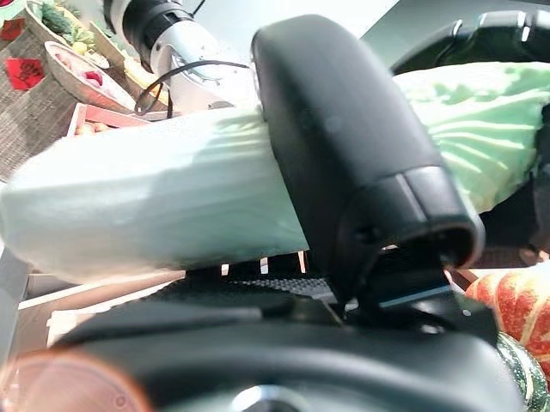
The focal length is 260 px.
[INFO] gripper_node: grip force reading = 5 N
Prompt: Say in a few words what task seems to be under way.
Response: Picking up or placing a vegetable

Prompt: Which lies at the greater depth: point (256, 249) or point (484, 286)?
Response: Point (484, 286)

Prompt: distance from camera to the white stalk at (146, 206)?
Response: Approximately 8.5 cm

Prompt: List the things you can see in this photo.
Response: There is a long pale green cabbage, a black robotic gripper, a white and black robot arm, crates, an orange striped gourd or pumpkin, a dark green speckled one, and baskets of produce.

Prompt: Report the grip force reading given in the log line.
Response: The grip force reading is 5 N.

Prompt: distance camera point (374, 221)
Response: Approximately 5.0 cm

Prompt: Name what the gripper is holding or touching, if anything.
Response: A long pale green cabbage

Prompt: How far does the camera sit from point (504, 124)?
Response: Approximately 9.2 cm

